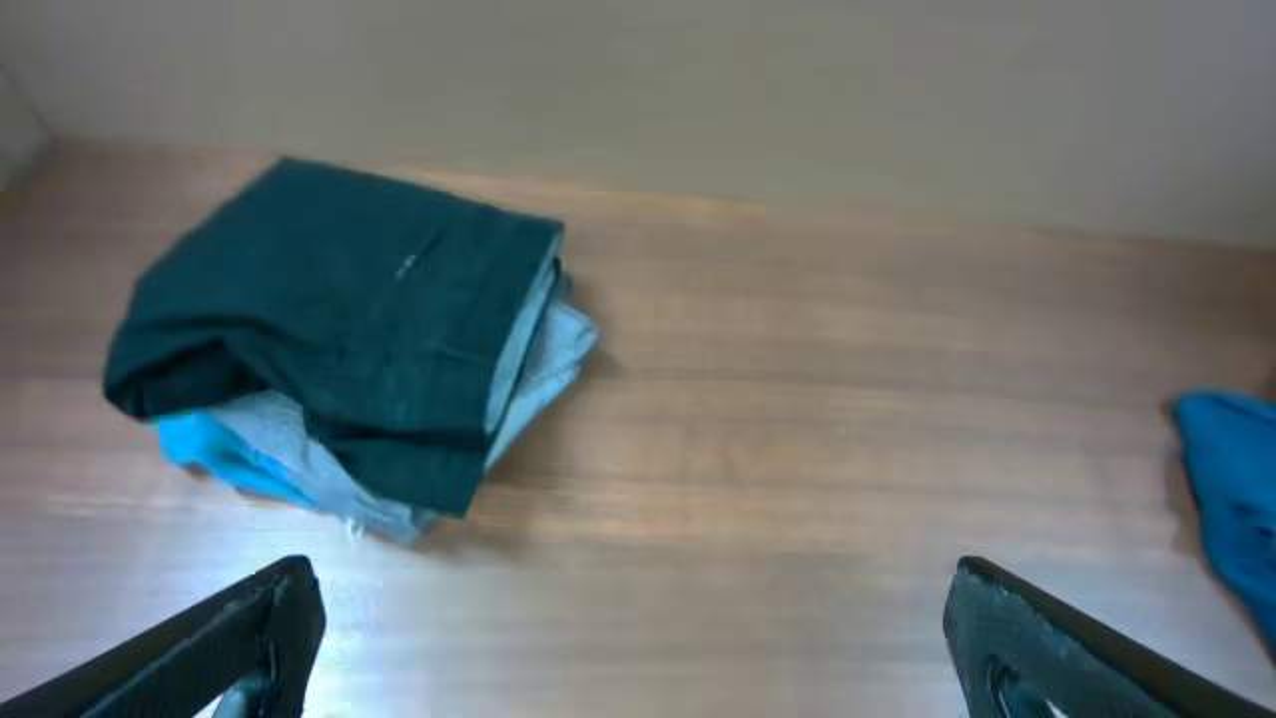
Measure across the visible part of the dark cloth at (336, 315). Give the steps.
True size ≈ 23.8 cm
Endpoints: (160, 259), (494, 366)
Size in the image = sqrt((494 - 160)^2 + (366 - 259)^2) = 351 px
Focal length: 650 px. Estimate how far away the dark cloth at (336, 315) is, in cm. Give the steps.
Depth = focal length * true size / size in the image = 650 * 23.8 / 351 = 44.1 cm
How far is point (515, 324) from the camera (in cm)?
47.6
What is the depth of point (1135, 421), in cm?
60.4
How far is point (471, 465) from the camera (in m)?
0.412
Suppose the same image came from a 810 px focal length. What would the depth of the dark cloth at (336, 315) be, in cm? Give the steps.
Depth = focal length * true size / size in the image = 810 * 23.8 / 351 = 54.9 cm
